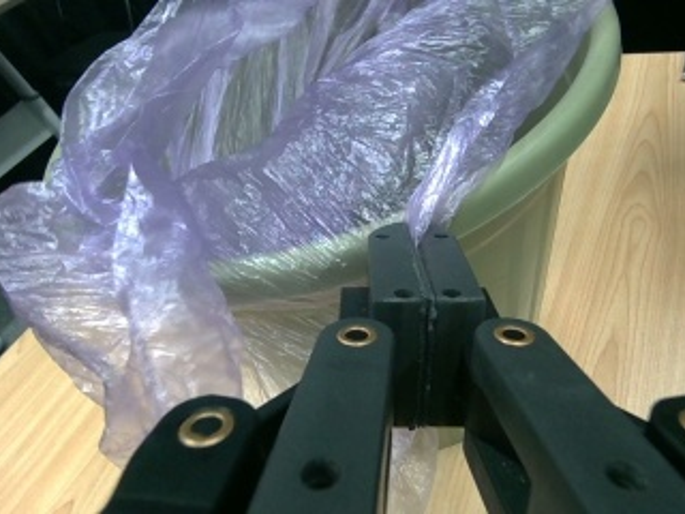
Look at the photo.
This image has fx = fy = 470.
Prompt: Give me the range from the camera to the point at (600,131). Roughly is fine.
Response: Approximately 15 in.

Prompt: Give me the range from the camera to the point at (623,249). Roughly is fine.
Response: Approximately 12 in.

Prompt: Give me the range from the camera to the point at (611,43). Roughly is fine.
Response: Approximately 5 in.

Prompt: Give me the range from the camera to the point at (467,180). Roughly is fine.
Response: Approximately 5 in.

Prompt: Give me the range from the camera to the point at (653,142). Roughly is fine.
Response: Approximately 14 in.

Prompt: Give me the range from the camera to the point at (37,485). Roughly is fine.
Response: Approximately 13 in.

